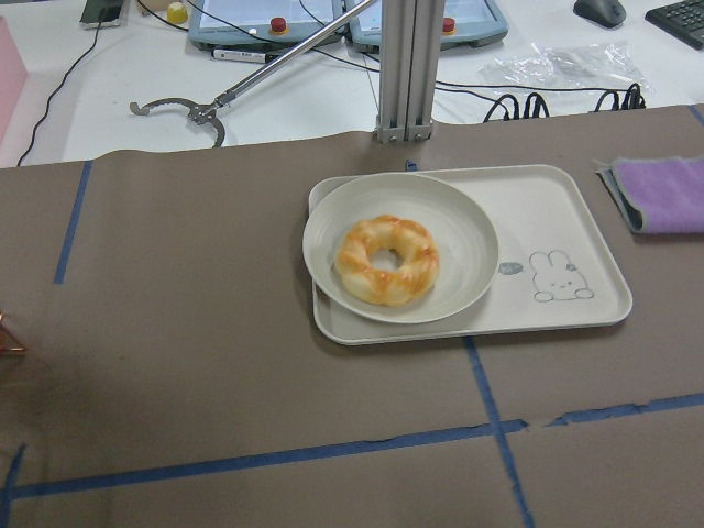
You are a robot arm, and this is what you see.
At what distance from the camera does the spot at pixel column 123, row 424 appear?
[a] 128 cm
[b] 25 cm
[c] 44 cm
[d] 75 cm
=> c
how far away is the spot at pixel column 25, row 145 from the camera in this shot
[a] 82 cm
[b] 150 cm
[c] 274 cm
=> a
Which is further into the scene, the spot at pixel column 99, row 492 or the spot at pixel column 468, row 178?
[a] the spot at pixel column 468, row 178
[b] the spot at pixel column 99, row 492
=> a
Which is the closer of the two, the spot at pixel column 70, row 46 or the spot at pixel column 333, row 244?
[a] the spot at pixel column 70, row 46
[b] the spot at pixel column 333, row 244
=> b
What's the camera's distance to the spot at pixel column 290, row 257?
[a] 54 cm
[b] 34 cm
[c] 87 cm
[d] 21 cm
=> a
